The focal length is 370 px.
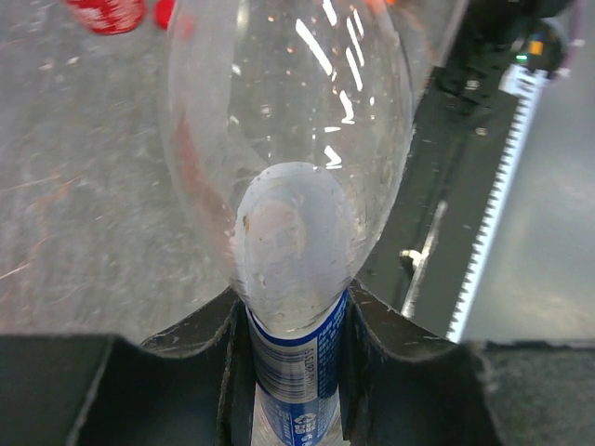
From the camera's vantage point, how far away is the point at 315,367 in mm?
75

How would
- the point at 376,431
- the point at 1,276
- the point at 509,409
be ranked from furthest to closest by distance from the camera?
the point at 1,276 → the point at 376,431 → the point at 509,409

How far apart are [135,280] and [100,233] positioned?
0.186 feet

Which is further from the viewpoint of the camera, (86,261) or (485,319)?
(485,319)

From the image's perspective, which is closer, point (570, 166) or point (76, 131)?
point (76, 131)

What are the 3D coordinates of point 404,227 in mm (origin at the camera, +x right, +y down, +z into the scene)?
(108, 3, 386)

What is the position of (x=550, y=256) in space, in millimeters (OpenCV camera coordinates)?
(274, 36, 399)

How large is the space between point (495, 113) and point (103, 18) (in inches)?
16.16

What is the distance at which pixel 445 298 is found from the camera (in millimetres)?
379

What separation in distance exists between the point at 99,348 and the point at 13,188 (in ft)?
1.352

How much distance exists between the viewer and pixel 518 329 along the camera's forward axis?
0.384 metres

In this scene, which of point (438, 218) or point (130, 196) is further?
point (438, 218)

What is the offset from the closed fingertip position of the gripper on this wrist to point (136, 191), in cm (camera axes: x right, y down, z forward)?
(-16.4, -5.2, 21.2)

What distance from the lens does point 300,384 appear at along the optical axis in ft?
0.249

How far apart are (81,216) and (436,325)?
372 mm

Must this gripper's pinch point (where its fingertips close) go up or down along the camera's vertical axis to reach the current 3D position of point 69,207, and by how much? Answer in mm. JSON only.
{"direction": "up", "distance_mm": 36}

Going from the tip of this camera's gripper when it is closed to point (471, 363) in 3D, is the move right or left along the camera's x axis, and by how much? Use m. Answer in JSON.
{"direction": "right", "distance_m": 0.021}

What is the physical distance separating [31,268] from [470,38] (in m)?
0.526

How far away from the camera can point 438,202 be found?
394mm

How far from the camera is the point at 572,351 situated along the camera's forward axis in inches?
1.31

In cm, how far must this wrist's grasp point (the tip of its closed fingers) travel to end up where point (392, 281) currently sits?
24.9

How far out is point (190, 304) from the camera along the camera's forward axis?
0.352 m

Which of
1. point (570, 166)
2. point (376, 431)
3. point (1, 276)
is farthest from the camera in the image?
point (570, 166)

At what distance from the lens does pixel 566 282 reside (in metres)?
0.397

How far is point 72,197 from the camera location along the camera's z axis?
35.3cm

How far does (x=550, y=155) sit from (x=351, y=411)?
0.436 metres

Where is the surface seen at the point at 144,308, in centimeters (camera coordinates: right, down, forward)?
(-15.2, 8.1, 34.7)
